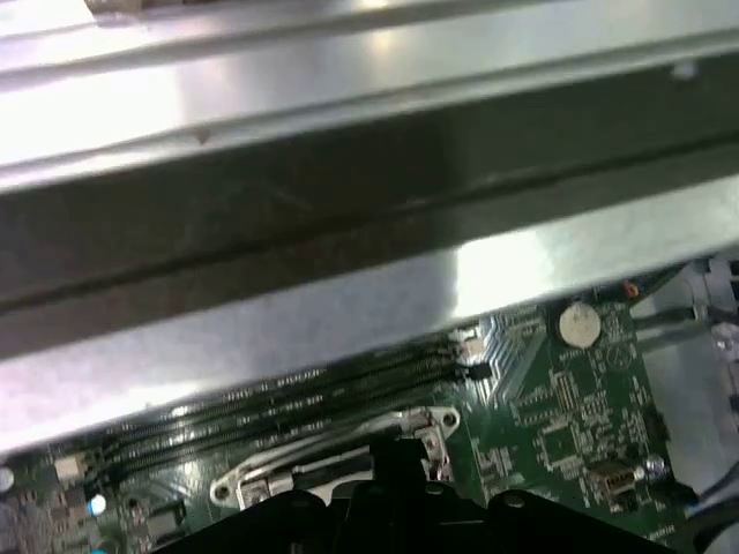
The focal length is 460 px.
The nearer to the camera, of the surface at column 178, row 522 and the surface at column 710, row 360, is the surface at column 178, row 522.
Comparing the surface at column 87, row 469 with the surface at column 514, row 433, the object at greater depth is the surface at column 514, row 433.
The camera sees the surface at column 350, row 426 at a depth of 18.4 cm.
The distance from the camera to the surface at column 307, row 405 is 18.3 cm.
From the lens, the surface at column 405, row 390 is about 18.9 cm away.
